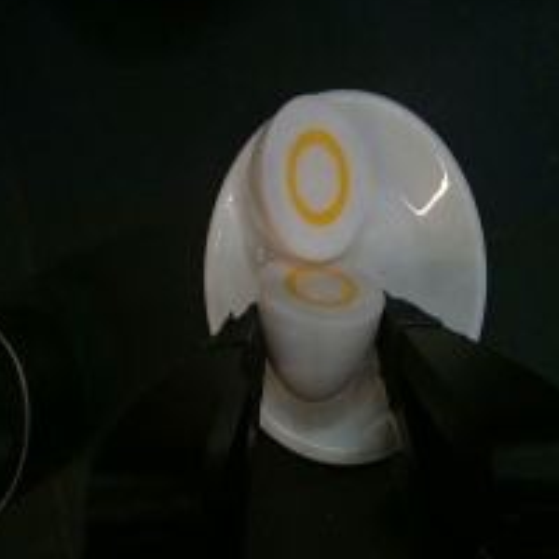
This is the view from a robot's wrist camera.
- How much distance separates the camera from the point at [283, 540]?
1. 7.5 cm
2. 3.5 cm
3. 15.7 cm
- 3
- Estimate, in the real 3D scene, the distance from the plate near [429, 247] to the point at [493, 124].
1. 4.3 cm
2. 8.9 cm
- 1
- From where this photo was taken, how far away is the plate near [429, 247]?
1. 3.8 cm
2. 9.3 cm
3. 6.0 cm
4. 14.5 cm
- 4
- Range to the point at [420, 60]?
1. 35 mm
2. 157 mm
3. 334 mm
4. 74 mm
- 2
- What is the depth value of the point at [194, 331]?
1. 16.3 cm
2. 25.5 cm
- 1
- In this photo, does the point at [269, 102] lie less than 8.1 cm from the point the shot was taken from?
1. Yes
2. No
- 2
